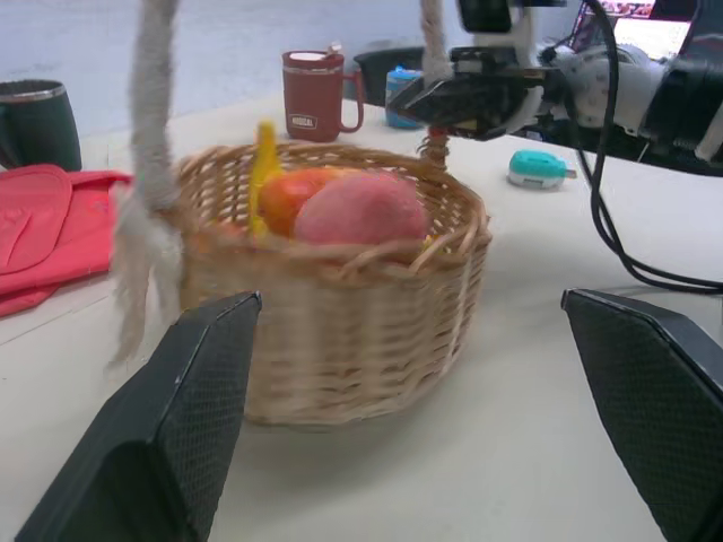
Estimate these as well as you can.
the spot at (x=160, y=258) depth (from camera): 0.179 metres
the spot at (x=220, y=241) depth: 0.166 metres
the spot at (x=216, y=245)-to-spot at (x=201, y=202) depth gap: 0.134 metres
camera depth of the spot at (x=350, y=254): 0.164 metres
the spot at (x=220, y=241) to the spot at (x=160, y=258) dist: 0.031 metres
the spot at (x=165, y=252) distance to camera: 0.177 metres
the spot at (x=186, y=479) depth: 0.061 metres
